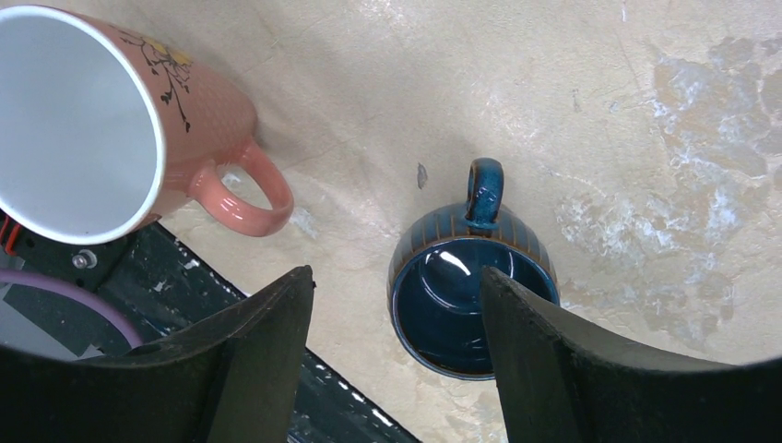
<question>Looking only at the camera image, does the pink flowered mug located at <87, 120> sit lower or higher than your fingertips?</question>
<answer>Higher.</answer>
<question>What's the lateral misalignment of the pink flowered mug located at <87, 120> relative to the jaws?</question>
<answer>143 mm left.</answer>
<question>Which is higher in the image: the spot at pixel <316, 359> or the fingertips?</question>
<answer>The fingertips.</answer>
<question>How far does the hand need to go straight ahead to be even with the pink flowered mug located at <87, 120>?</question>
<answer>80 mm.</answer>
